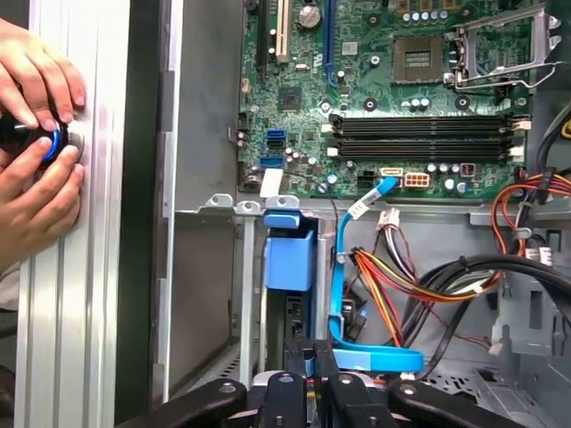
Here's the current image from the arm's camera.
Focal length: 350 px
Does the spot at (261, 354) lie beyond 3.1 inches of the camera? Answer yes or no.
Yes
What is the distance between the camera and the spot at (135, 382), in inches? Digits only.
7.0
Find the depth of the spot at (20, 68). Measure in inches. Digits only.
13.0
